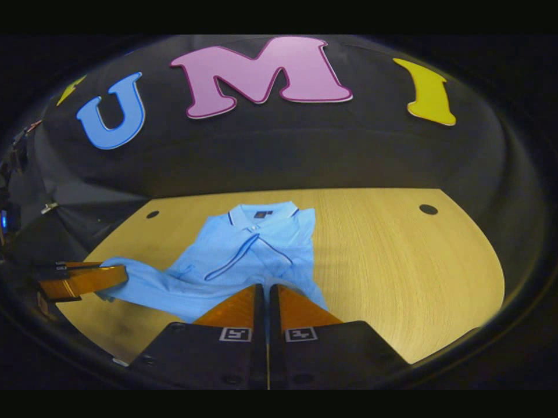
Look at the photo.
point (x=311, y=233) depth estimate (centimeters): 38.0
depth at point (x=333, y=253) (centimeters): 31.8
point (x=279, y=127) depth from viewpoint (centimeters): 38.4
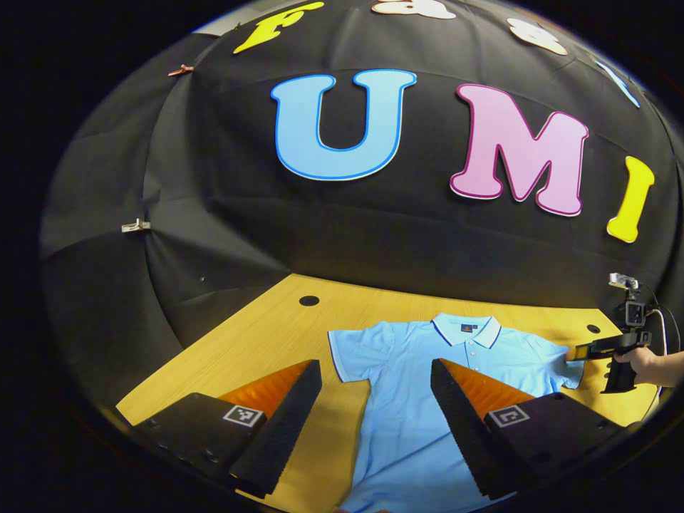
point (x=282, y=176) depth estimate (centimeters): 50.4
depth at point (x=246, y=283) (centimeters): 68.4
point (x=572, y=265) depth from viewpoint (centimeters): 37.1
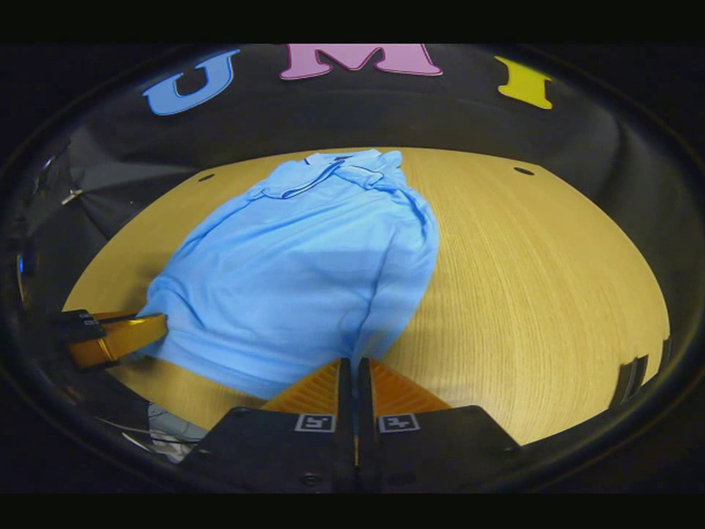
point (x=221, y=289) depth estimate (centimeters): 20.8
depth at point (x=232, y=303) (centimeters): 19.6
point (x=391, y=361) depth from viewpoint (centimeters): 15.0
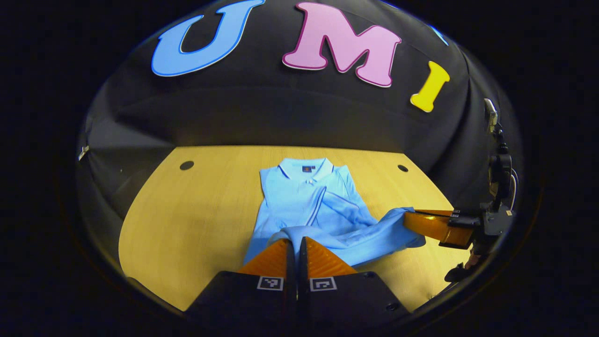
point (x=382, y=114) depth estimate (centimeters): 44.9
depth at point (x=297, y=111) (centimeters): 41.1
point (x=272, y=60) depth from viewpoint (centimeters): 26.7
